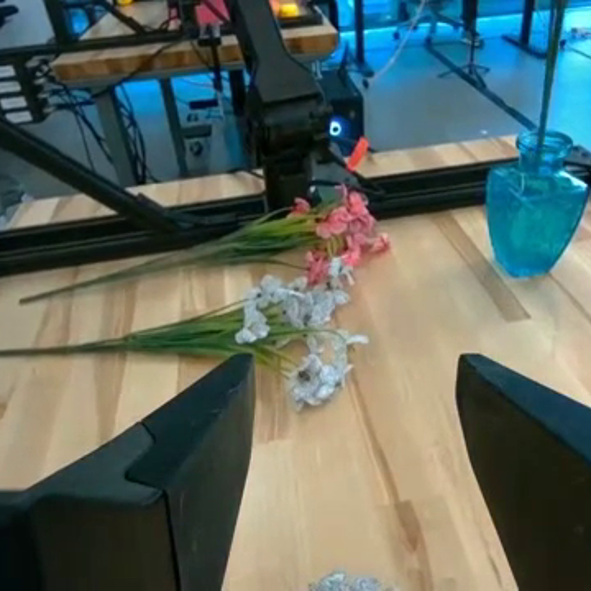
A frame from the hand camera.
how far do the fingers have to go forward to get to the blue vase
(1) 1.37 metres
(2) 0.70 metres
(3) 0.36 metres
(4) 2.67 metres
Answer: 3
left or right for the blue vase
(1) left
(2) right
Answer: 2
